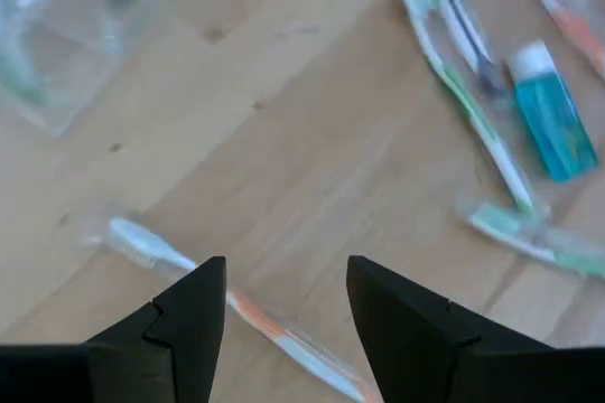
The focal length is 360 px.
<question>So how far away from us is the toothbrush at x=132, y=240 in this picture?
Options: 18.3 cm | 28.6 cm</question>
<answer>18.3 cm</answer>
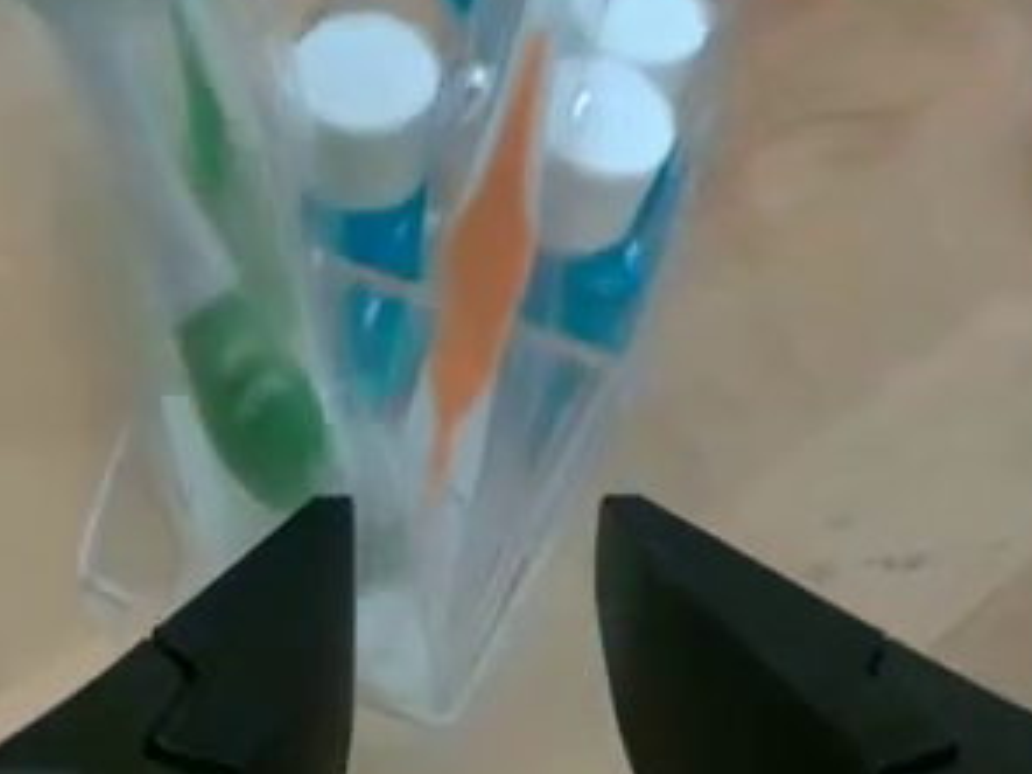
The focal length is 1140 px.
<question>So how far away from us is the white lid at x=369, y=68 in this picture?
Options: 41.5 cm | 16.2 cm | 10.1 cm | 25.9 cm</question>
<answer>16.2 cm</answer>
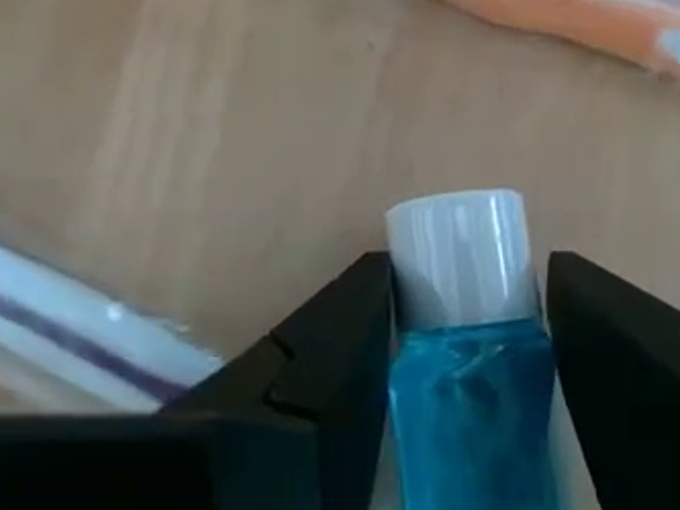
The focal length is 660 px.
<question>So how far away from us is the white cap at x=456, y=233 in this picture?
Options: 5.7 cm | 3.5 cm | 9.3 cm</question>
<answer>9.3 cm</answer>
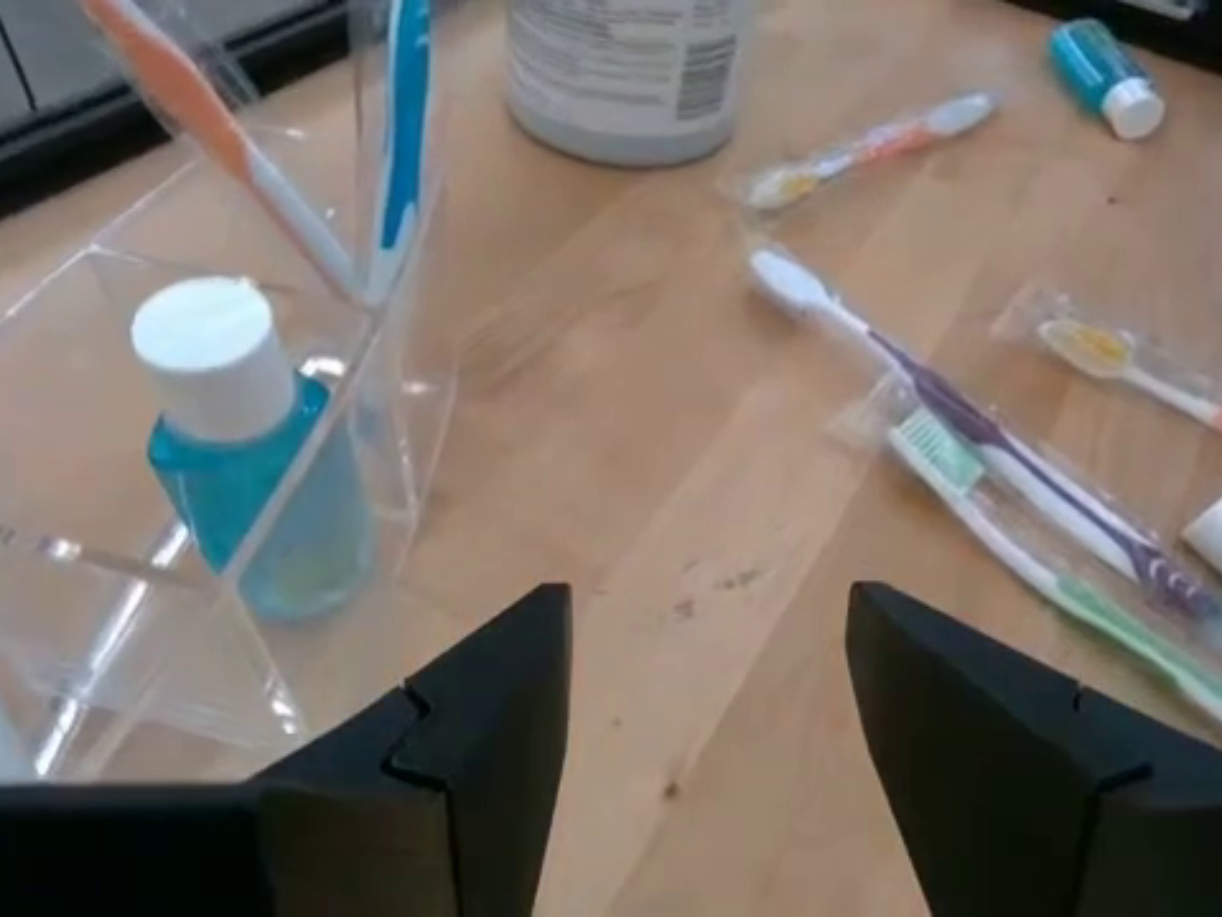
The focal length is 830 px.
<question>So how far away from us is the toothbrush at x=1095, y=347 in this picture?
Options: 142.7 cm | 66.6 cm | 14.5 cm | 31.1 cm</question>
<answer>31.1 cm</answer>
